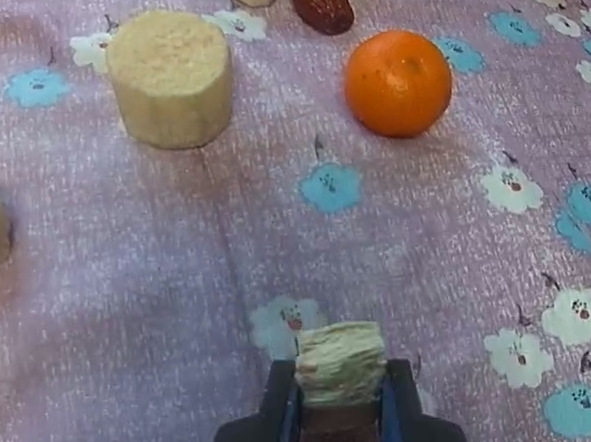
[request] If you nudge a selection box from the small orange at <395, 71> to the large beige cylinder at <167, 63> on this image using arrow keys, do you press right or left?
[reply] left
[request] Rotate this picture by 180°. Which side is the small orange at <395, 71> on relative to the large beige cylinder at <167, 63>, right or left?
[reply] left
